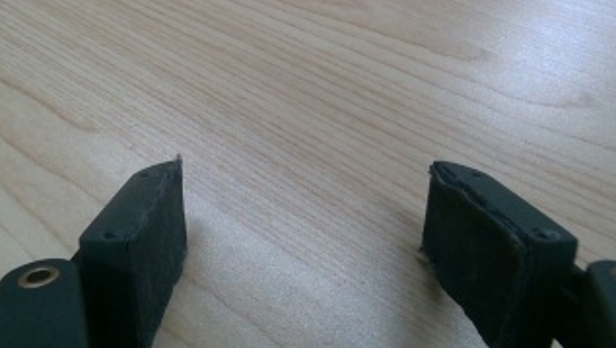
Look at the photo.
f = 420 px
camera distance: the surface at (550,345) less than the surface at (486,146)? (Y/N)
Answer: Y
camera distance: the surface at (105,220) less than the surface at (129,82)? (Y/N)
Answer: Y
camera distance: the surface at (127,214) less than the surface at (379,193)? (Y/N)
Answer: Y
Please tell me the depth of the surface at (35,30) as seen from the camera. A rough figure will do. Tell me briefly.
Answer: The depth is 138 mm.
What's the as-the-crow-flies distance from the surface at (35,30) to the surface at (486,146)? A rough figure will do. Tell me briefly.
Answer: Straight line: 153 mm.
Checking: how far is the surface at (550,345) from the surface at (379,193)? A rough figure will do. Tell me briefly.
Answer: Estimated: 54 mm.
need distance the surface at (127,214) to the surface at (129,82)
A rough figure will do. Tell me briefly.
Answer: About 75 mm.
